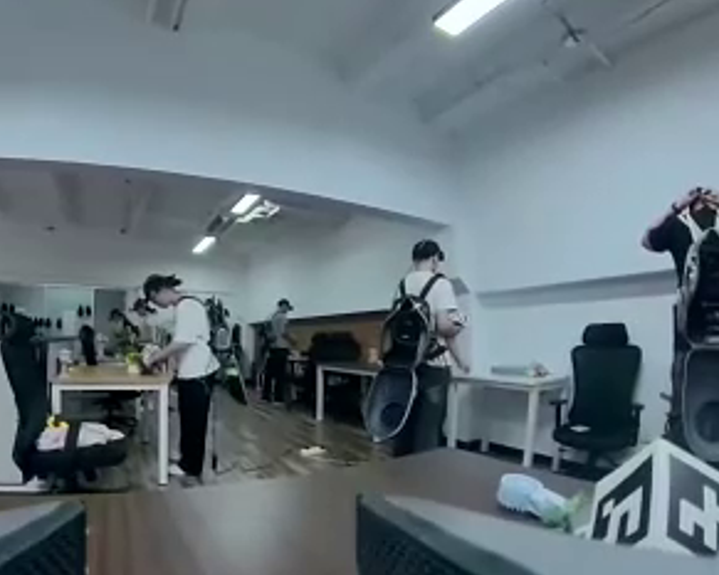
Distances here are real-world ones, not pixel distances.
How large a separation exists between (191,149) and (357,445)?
3.05m

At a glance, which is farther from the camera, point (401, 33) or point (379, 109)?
point (379, 109)

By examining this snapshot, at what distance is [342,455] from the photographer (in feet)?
10.52

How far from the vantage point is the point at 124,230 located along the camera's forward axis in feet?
14.61

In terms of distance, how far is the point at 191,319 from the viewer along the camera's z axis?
7.893 ft

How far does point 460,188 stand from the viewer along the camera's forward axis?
3.82 m

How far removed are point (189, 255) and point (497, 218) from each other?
3944 millimetres

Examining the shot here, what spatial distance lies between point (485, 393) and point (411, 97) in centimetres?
286.2

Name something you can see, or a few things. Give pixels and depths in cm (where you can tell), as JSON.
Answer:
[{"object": "walls", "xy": [599, 198]}, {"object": "white ceiling", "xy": [231, 16], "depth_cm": 244.7}]

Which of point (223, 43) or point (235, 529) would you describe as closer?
point (235, 529)

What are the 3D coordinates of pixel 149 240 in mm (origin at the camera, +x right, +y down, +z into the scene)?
(-2888, -727, 4672)

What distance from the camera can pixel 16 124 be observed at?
1.59 meters

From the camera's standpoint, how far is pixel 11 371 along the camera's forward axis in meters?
1.15

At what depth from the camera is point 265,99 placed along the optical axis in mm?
2693

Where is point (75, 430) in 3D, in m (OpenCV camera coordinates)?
(-1.211, 0.640, 1.237)

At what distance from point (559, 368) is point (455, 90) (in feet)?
8.19

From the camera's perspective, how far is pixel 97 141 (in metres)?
1.91

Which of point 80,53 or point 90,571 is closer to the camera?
point 90,571
